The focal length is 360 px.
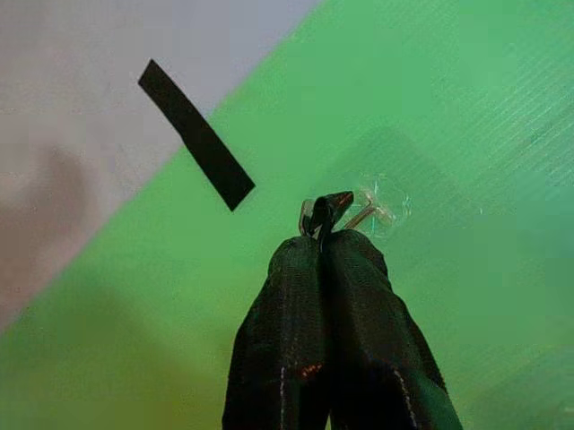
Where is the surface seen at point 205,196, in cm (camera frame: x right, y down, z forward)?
(-3.9, -0.6, 17.6)

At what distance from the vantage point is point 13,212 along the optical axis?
23.9 cm

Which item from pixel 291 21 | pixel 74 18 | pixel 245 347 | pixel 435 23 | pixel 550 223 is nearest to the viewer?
pixel 245 347

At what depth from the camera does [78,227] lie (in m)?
0.211

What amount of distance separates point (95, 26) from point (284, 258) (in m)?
0.239

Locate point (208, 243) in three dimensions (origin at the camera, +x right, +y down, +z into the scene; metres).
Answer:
(-0.037, 0.016, 0.170)

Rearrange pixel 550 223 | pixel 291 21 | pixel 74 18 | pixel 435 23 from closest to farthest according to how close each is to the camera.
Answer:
pixel 550 223, pixel 435 23, pixel 291 21, pixel 74 18

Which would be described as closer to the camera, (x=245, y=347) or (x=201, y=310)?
(x=245, y=347)

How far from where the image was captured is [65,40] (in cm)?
24.9

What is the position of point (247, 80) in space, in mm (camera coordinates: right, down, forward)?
(-19, -63, 177)

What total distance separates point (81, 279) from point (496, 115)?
21.6 centimetres

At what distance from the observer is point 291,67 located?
0.168 metres

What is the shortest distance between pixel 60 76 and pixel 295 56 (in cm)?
17.5

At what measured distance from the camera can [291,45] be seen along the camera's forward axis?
17.0 cm

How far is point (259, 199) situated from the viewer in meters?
0.162

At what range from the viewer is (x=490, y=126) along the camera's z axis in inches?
5.14

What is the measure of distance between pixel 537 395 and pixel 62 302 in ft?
0.735

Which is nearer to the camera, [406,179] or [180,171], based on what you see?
[406,179]

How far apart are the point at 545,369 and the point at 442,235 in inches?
1.96

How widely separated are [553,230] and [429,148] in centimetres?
4.9

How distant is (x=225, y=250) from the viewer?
0.165 m

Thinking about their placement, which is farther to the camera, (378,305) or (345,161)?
(345,161)

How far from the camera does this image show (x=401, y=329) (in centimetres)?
6.2
